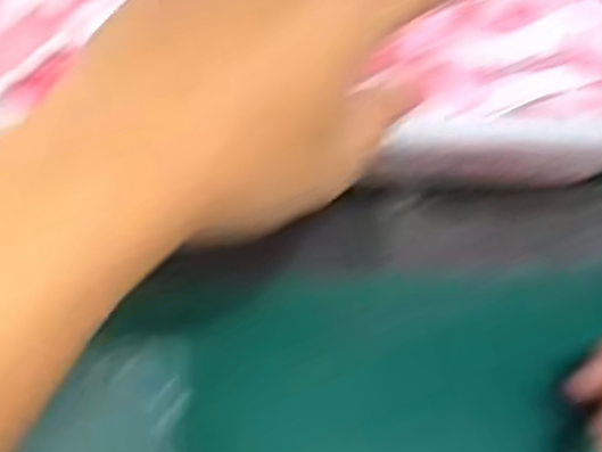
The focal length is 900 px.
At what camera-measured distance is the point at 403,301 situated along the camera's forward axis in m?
0.454

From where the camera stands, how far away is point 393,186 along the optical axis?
1.445 ft

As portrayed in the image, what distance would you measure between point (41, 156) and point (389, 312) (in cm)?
26.8

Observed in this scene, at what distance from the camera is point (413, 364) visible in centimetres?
45.8

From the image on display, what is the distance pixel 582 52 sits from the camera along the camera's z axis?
0.462 metres

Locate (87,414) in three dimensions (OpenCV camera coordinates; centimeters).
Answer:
(-8.6, 7.6, 36.4)

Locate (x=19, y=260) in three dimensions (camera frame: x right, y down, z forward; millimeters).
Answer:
(-65, 8, 206)

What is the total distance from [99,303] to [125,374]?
0.537 feet

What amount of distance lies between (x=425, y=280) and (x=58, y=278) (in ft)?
0.891

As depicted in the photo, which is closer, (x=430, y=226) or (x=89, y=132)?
(x=89, y=132)

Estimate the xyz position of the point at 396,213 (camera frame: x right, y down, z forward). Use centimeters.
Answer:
(4.6, -0.7, 44.5)

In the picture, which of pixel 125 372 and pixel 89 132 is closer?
pixel 89 132

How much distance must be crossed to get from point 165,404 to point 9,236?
186 mm

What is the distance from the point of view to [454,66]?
1.353 ft

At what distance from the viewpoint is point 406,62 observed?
0.413m

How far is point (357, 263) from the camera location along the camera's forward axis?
1.472ft

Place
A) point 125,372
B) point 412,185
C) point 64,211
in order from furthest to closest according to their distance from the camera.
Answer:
point 412,185 > point 125,372 > point 64,211

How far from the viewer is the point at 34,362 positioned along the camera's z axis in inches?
8.09

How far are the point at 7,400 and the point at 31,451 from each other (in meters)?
0.166

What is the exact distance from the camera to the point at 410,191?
442 millimetres

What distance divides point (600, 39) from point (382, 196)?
13.4 centimetres

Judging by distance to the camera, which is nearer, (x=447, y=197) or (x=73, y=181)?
(x=73, y=181)

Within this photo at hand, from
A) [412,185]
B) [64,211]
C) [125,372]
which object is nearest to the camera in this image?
[64,211]
